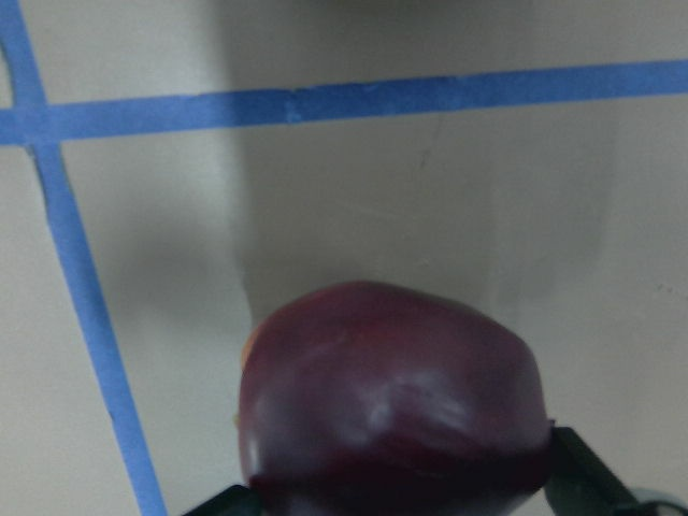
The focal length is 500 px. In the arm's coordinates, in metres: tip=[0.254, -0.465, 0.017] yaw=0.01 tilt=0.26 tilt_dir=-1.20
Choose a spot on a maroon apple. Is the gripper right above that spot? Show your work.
Maroon apple: at (390, 402)
Going straight down, the gripper lands at: (373, 389)
Offset right in the image ≈ -0.002 m
Offset up in the image ≈ 0.030 m (as if seen from straight overhead; perspective puts the point's pixel below the landing spot)
Image right, in the arm's axes = (cos(yaw), sin(yaw)) = (cos(0.01), sin(0.01)) = (1.000, 0.010)
Image up, in the arm's axes = (-sin(yaw), cos(yaw)) = (-0.010, 1.000)
Move = offset right × image right + offset up × image up = -0.002 × (1.000, 0.010) + 0.030 × (-0.010, 1.000) = (-0.002, 0.030) m
Target = tip + move = (0.254, -0.465) + (-0.002, 0.030) = (0.252, -0.435) m
Length of the move = √((-0.002)² + 0.030²) = 0.030 m
Lined up (within 0.02 m)? 0.030 ≥ 0.02, so no
